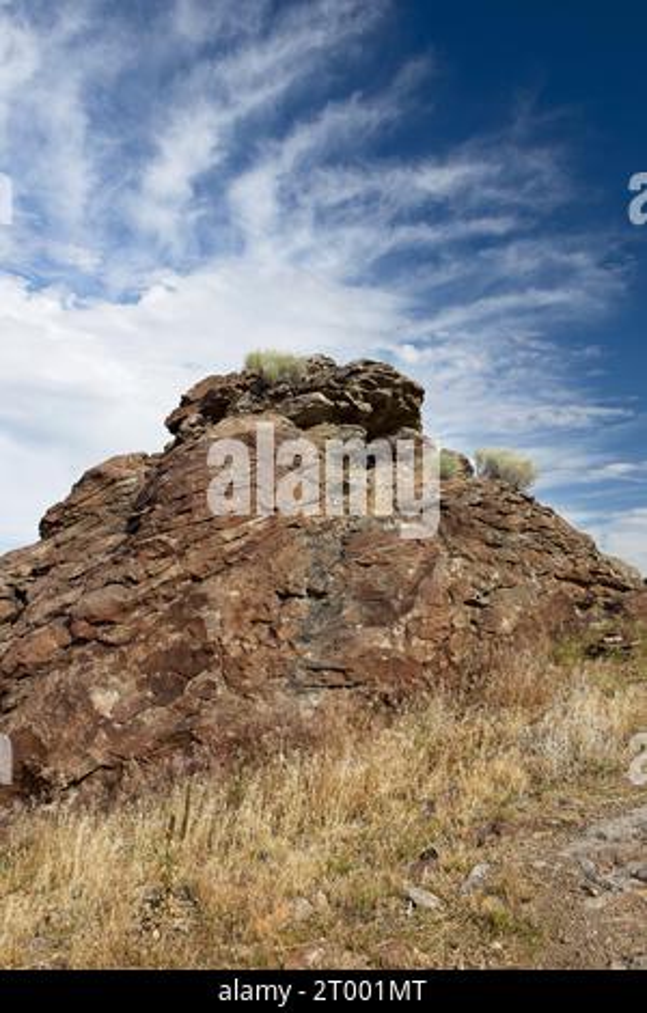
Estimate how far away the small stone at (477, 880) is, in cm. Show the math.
Edge pixels: (486, 862), (465, 894)
True size ≈ 27.9 cm
Apparent size = √((486 - 465)² + (894 - 862)²) = 38 px
Focal length ≈ 800 px
Depth = focal length · true size / apparent size = 800 · 27.9 / 38 = 587.4 cm
